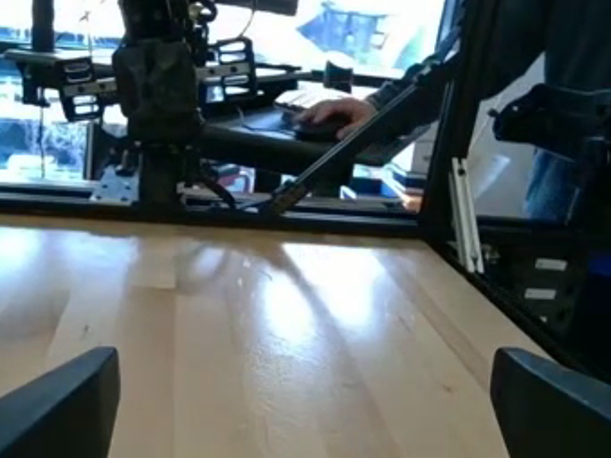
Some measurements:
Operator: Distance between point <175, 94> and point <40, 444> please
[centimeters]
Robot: approximately 48 cm
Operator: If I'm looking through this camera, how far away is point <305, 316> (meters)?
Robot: approximately 0.53 m
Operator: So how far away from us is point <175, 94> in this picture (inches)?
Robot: approximately 20 in
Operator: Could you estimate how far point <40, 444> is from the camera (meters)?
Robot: approximately 0.07 m
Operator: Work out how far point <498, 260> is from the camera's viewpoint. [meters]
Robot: approximately 0.83 m
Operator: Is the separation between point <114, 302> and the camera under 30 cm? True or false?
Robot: false
